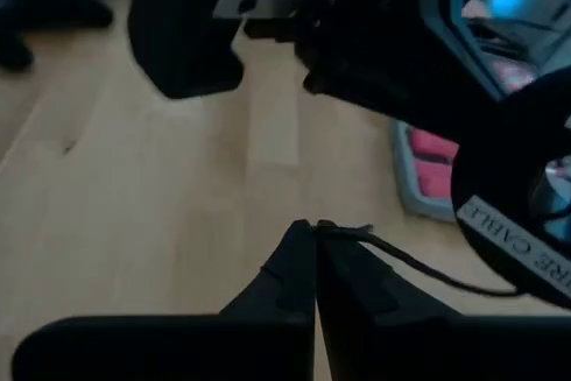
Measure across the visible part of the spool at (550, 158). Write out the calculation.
Actual size ≈ 6.2 cm
Edge pixels: (550, 73), (550, 302)
Apparent size = 302 - 73 = 229 px
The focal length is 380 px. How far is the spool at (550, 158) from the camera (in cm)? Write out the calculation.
Depth = focal length * actual size / apparent size = 380 * 6.2 / 229 = 10.3 cm
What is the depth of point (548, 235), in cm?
10.2
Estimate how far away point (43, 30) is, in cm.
35.9
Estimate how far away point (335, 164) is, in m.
0.330
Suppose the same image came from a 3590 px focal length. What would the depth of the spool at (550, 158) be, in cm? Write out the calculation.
Depth = focal length * actual size / apparent size = 3590 * 6.2 / 229 = 97.2 cm
